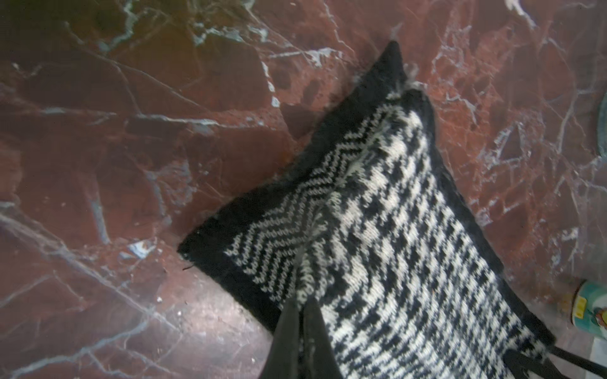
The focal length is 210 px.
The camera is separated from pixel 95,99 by 4.4 in.
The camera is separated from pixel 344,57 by 6.4 in.
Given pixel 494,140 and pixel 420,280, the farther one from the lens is pixel 494,140.
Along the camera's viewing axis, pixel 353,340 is 5.8 in out.
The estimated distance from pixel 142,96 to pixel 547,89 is 16.7 in.
